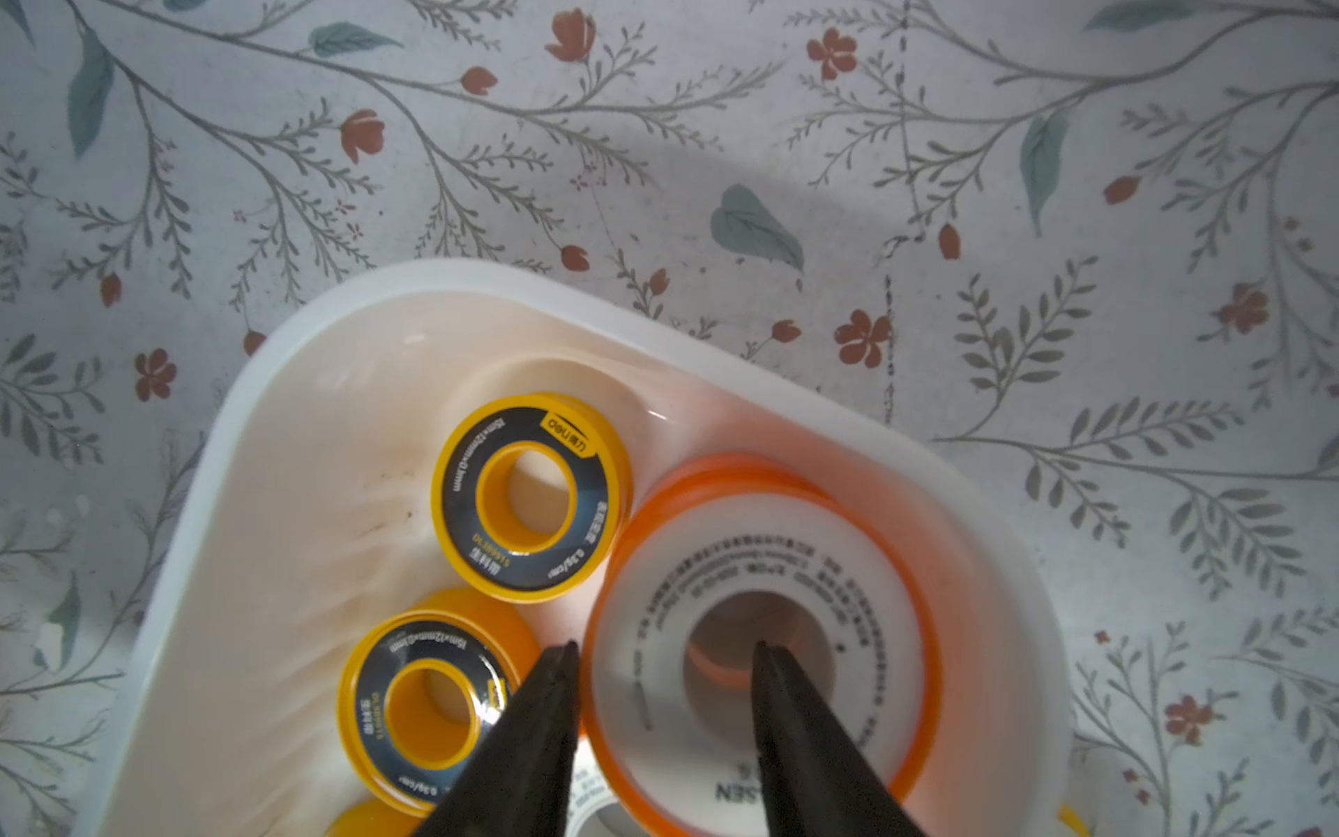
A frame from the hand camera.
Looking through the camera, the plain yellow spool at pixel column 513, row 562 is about 13.3 cm away.
